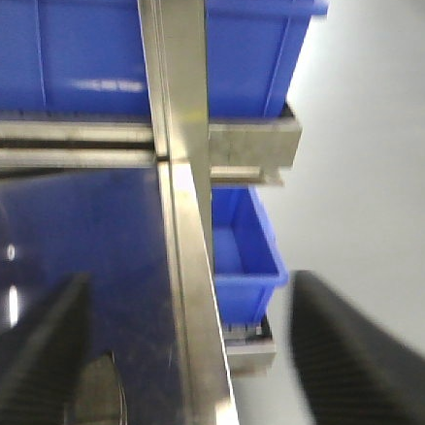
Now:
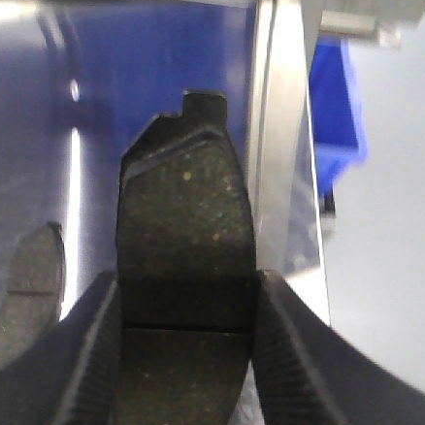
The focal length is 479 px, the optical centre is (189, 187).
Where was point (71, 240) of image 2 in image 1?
hidden
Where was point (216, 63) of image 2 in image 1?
[127, 215]
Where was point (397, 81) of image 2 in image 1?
[307, 211]
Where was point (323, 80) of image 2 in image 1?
[239, 218]
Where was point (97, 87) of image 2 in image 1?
[24, 249]
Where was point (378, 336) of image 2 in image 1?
out of view
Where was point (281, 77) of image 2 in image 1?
[183, 220]
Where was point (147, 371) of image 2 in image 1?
out of view
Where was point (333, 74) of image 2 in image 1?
[246, 212]
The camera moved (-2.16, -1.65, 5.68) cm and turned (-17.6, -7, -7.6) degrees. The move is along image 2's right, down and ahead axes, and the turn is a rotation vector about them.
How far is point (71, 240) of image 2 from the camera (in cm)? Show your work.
Match in image 1: hidden, so can't triangulate
Estimated depth ≈ 34.8 cm
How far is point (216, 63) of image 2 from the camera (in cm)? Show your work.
Match in image 1: (127, 215)
Lens distortion: small
Corrected for the turn = (127, 215) rotated by (17.6, 7, 7.6) degrees = (192, 61)
Shift in x = 192 − 216 = -24 px
Pixels from centre = 192 − 189 = 3 px
Depth = (focal length × move right − pixels from centre × move ahead) / shift = (479 × (-2.16) − 3 × 5.68) / (-24) = (-1034.64 − 17.04) / (-24) = -1051.68 / (-24) = 43.8 cm
